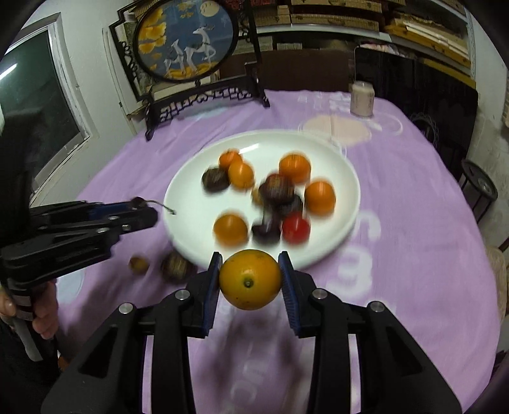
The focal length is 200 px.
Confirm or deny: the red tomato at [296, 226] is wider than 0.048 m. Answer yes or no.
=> no
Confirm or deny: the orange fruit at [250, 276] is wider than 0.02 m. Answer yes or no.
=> yes
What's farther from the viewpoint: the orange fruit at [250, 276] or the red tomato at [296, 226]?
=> the red tomato
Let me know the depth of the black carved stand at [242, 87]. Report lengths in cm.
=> 52.9 cm
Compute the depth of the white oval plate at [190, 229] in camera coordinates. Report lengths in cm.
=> 23.3 cm
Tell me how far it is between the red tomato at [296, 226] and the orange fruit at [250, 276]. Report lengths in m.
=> 0.106 m
